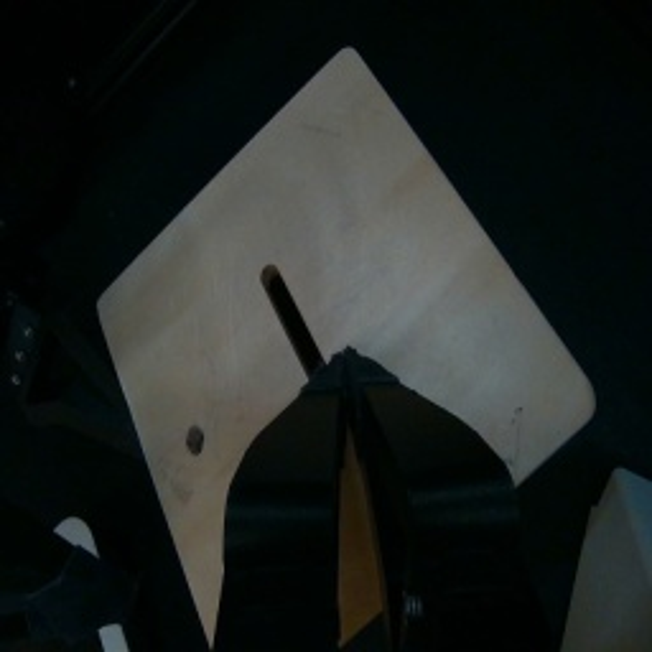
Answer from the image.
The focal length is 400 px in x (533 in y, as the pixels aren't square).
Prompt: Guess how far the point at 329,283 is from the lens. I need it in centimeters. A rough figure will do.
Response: 17 cm

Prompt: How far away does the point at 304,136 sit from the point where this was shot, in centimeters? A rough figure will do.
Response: 18 cm

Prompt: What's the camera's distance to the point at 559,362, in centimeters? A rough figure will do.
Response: 14 cm

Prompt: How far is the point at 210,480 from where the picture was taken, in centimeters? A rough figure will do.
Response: 16 cm

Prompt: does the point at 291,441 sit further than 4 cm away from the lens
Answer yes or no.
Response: yes

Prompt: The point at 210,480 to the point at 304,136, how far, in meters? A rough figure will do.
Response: 0.12 m

